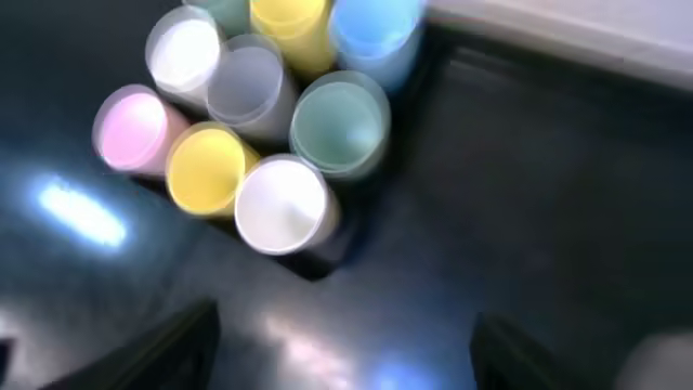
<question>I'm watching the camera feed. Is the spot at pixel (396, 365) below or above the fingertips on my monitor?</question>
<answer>below</answer>
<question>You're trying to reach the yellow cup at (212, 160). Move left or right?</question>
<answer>left</answer>
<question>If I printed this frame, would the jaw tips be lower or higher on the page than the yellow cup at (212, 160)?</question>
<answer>lower</answer>
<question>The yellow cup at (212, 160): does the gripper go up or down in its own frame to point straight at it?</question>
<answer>down</answer>
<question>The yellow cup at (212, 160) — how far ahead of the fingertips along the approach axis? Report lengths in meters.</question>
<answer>roughly 0.219 m</answer>
